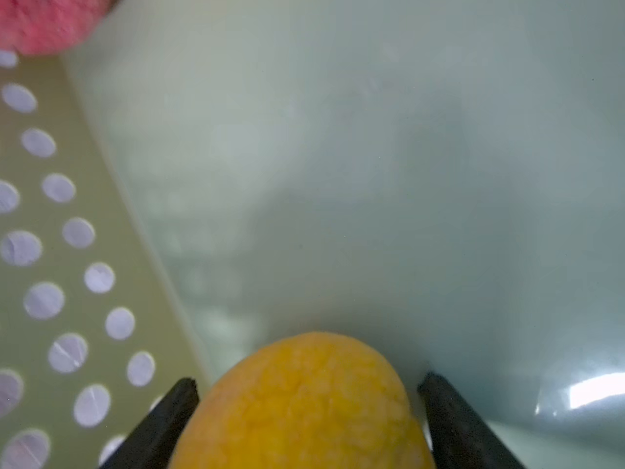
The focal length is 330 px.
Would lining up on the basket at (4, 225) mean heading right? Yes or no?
No
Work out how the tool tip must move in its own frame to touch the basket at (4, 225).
96 mm to the left, then 38 mm up, then 26 mm forward
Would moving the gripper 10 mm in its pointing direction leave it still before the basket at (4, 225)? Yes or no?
Yes
